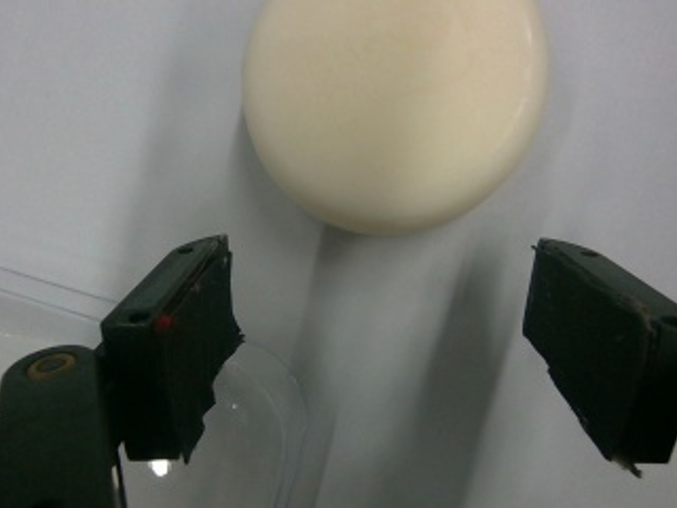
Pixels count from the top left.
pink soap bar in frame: N
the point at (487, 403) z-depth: 12.6 cm
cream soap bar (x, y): (394, 111)
